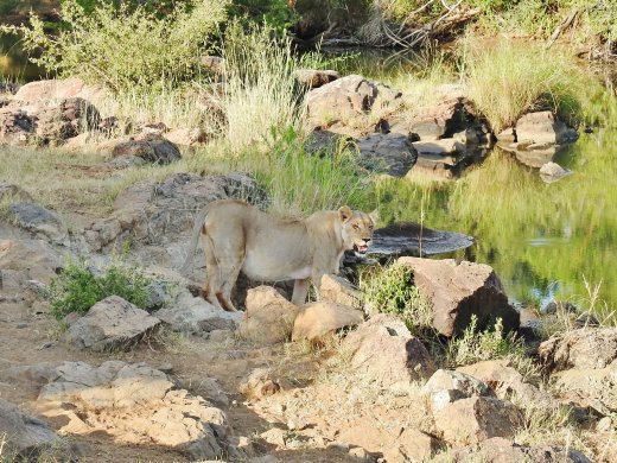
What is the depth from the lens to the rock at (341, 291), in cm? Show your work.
Edge pixels: (319, 287), (362, 297)
Physical size parallel to the image plane ≈ 37.5 cm
Size in the image = sqrt((362 - 319)^2 + (297 - 287)^2) = 44 px
Focal length ≈ 1970 px
Distance = focal length * physical size / size in the image = 1970 * 37.5 / 44 = 1679.0 cm
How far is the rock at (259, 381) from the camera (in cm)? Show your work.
Edge pixels: (239, 386), (280, 386)
Physical size parallel to the image plane ≈ 27.0 cm
Size in the image = 280 - 239 = 41 px
Distance = focal length * physical size / size in the image = 1970 * 27.0 / 41 = 1297.3 cm
